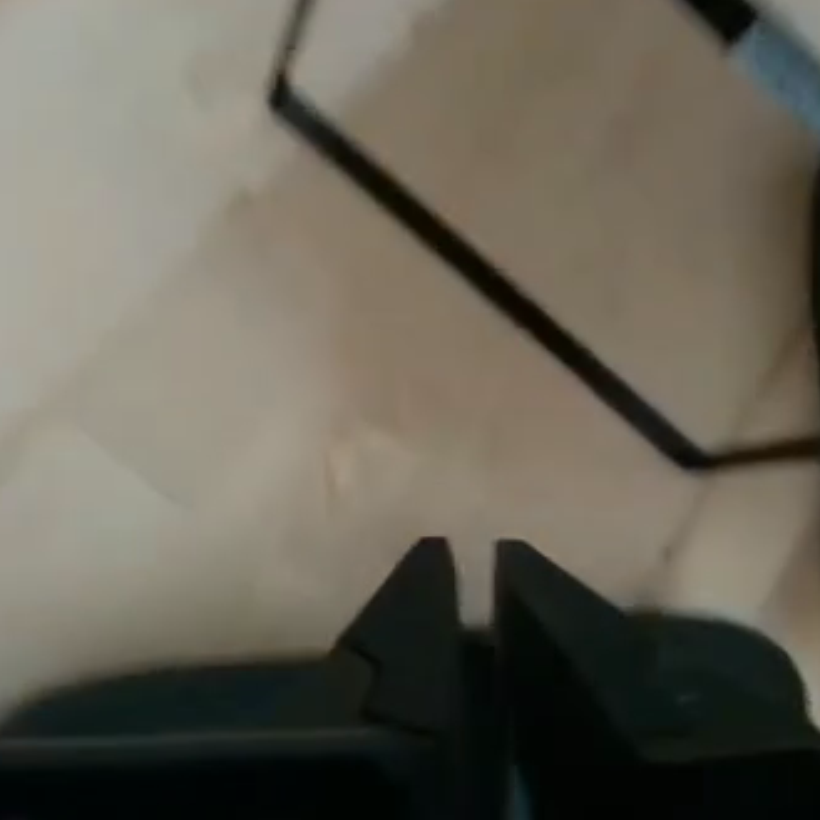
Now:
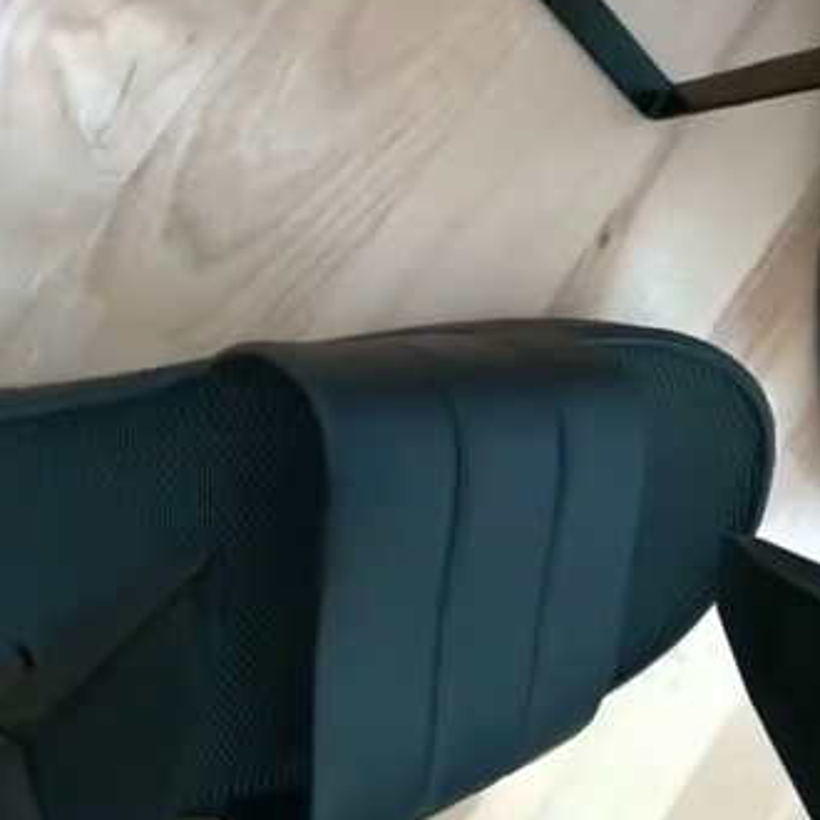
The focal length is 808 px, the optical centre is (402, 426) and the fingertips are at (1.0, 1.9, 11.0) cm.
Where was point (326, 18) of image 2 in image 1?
[482, 423]
